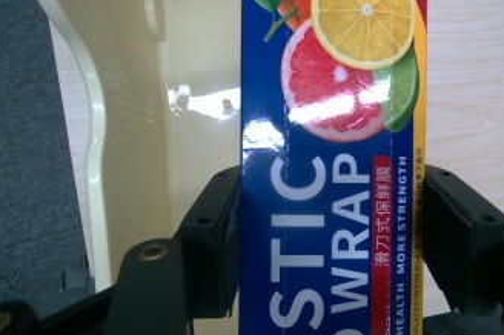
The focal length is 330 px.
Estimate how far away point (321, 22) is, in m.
0.089
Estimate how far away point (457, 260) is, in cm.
7.7
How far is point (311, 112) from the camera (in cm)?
8.9
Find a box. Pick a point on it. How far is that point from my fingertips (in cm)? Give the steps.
Where the fingertips would meet: at (326, 191), depth ~ 11.4 cm
Box: at (335, 37), depth ~ 8.9 cm
Ahead = object depth - fingertip depth = 8.9 - 11.4 = -2.5 cm
Right of the fingertips ~ 0.0 cm
Down from the fingertips ~ -4.3 cm
Total distance = sqrt(ahead**2 + right**2 + down**2) = sqrt((-2.5)**2 + 0.0**2 + (-4.3)**2) = 5.0 cm
